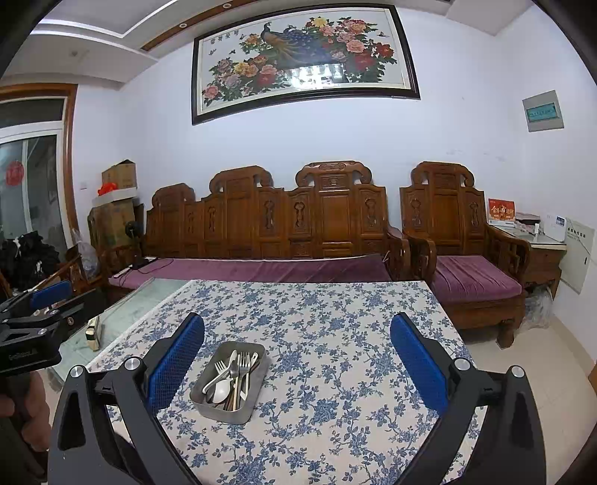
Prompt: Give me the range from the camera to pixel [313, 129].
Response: 145 centimetres

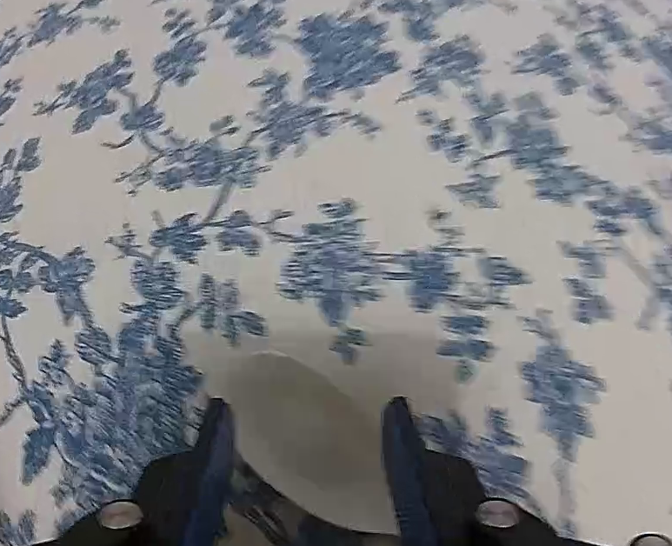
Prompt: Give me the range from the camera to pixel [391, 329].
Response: 17 centimetres

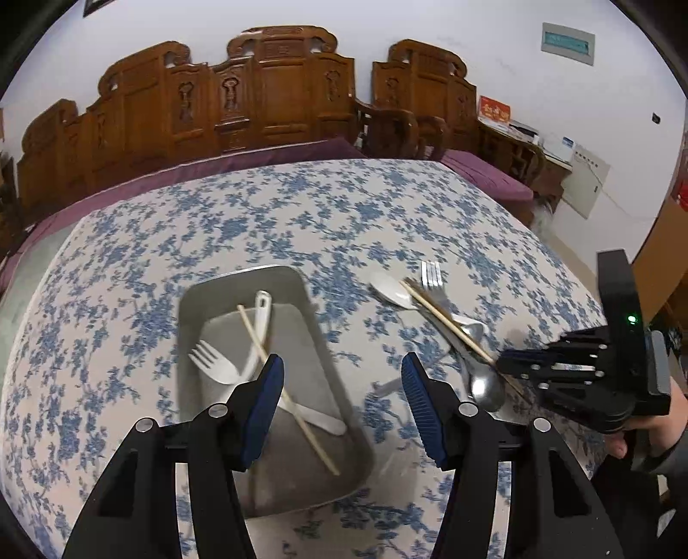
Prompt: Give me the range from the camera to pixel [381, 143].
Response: 89 centimetres

